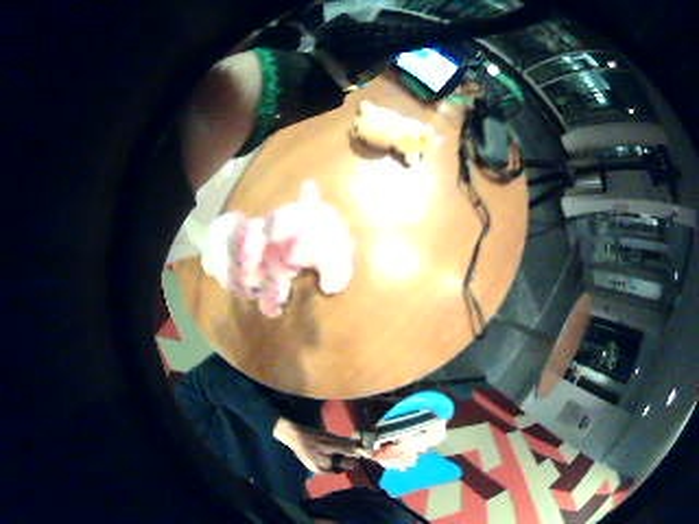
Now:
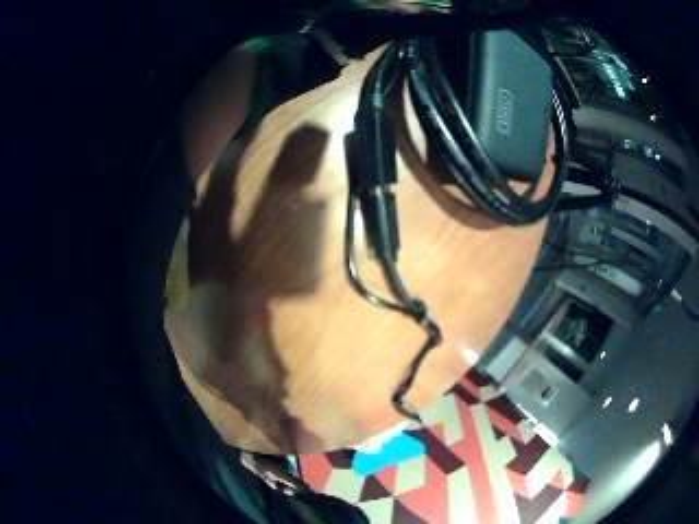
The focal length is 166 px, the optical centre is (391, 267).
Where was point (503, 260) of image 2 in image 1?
[507, 201]
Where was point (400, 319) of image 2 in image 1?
[470, 209]
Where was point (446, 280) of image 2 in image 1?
[484, 198]
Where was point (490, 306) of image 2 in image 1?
[508, 226]
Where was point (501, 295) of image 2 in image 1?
[512, 222]
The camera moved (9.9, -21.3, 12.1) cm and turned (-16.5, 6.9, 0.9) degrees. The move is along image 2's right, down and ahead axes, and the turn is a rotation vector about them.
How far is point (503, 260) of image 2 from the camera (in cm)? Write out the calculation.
Same point in image 1: (507, 201)
Lens distortion: too large to triangulate
Estimated depth ~ 13.6 cm
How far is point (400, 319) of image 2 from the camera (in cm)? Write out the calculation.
Same point in image 1: (470, 209)
Lens distortion: too large to triangulate
Estimated depth ~ 11.4 cm
